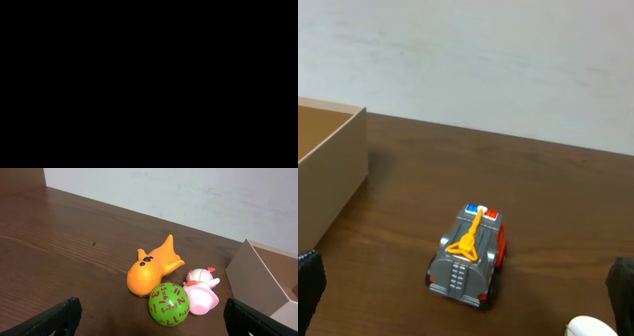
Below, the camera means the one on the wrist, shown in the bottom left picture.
Prompt: What's the forward offset of the fish at column 151, row 266 from the fingertips along the tool axis? Roughly is fine.
Response: 15 centimetres

Prompt: Find the left/right offset of the green ball at column 168, row 305 relative to the tips of the gripper. Roughly is fine.
Response: right 3 centimetres

Prompt: Could you tell me how far to the left or right the pink toy at column 200, row 291 is from the fingers? Roughly is fine.
Response: right 9 centimetres

